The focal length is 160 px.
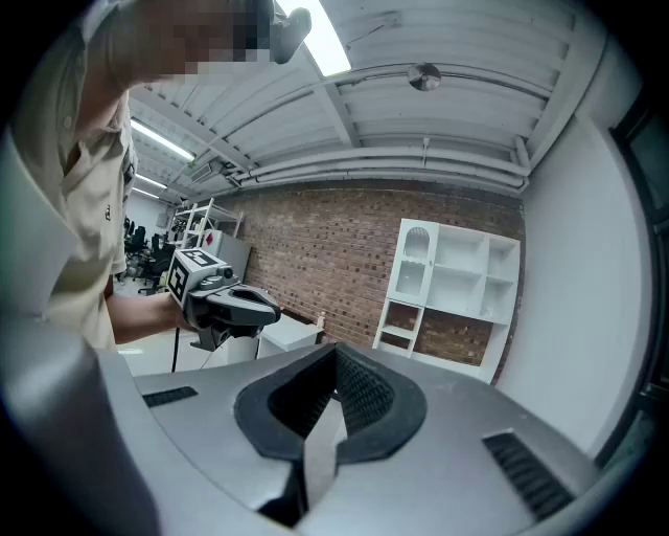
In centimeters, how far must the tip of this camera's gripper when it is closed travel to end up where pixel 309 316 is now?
185.4

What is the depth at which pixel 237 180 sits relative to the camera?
99.92 inches

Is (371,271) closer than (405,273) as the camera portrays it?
No

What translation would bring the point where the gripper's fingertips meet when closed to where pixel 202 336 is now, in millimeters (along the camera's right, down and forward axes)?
(-214, 64, 93)

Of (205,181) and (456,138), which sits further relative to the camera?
(205,181)

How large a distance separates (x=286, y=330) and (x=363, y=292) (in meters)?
0.873

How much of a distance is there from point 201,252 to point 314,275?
5.525 ft

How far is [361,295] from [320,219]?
1.104 m

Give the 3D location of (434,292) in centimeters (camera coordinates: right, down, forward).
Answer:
(88.9, 25.2, 130.5)

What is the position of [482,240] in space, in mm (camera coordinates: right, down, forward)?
(1238, -211, 1060)

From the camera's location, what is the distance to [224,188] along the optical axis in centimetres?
308.0

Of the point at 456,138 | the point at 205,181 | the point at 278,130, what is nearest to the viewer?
the point at 456,138

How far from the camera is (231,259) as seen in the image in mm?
2114

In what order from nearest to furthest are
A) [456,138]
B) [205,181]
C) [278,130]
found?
[456,138], [278,130], [205,181]

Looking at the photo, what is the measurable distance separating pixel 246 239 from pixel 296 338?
82.16 inches

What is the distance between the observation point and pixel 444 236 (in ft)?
4.189

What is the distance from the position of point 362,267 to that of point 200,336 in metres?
1.590

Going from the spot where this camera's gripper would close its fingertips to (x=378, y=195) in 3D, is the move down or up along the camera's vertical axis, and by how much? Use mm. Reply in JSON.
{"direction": "up", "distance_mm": 887}

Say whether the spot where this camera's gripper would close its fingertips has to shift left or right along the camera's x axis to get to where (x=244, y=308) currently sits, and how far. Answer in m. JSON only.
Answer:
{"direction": "left", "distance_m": 0.117}

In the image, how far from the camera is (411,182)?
5.381 ft

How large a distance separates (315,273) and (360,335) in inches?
34.73

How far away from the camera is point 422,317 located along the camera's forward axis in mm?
1368

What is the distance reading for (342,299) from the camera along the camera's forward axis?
172.9 centimetres

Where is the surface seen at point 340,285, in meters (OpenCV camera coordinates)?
(0.035, 0.228, 1.767)

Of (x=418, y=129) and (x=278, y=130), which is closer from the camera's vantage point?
(x=418, y=129)

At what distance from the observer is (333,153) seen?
154.7cm

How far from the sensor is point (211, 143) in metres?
1.745
